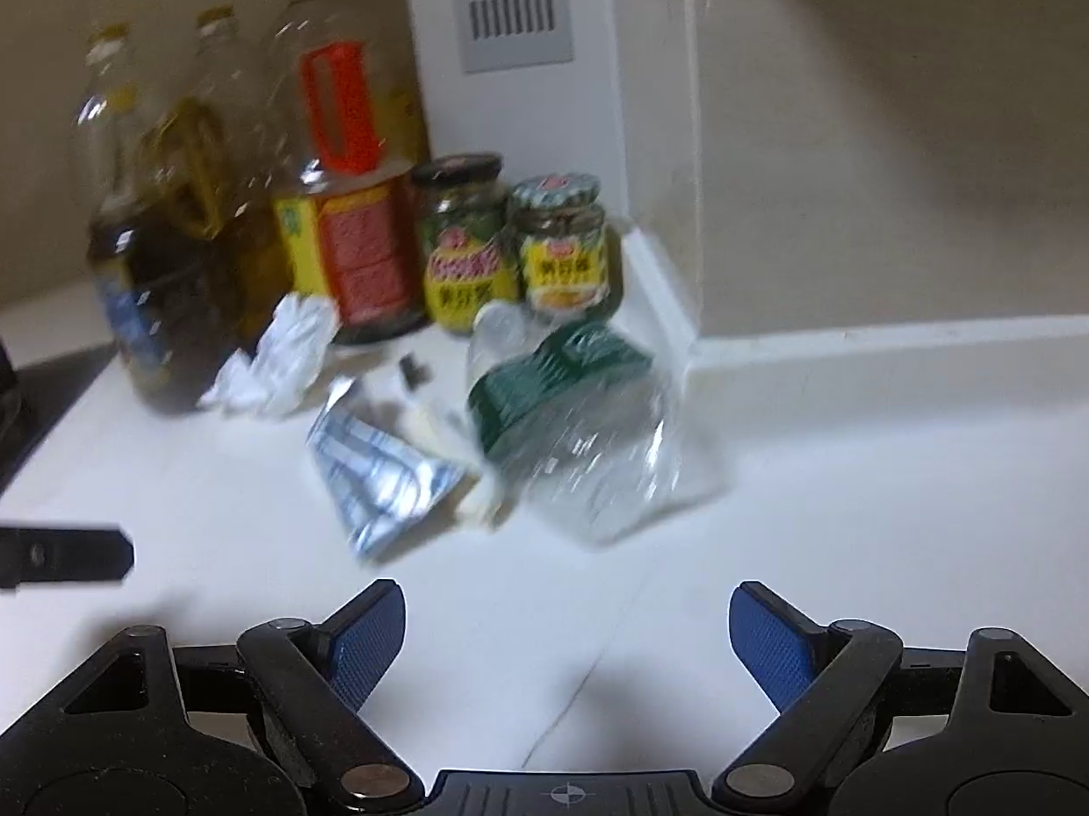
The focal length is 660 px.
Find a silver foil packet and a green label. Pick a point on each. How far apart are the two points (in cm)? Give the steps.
Silver foil packet: at (385, 486), depth: about 30.5 cm
Green label: at (580, 352), depth: about 32.0 cm
Gap in the image plane: about 11.3 cm
Depth gap = 32.0 - 30.5 = 1.5 cm
Distance = sqrt(gap in the image plane^2 + depth gap^2) = sqrt(11.3^2 + 1.5^2) = 11.4 cm
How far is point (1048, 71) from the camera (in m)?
0.223
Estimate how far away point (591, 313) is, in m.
0.458
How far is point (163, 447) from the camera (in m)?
0.387
